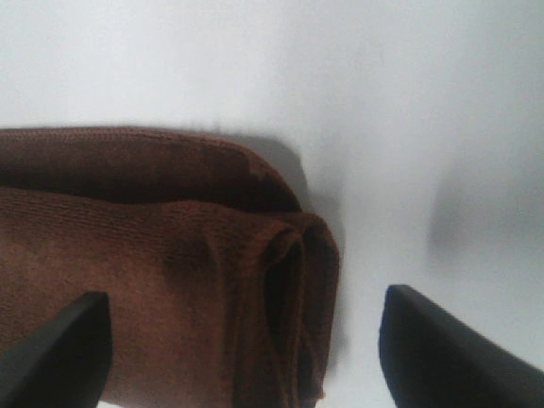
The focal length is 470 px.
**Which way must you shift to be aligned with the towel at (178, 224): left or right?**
left

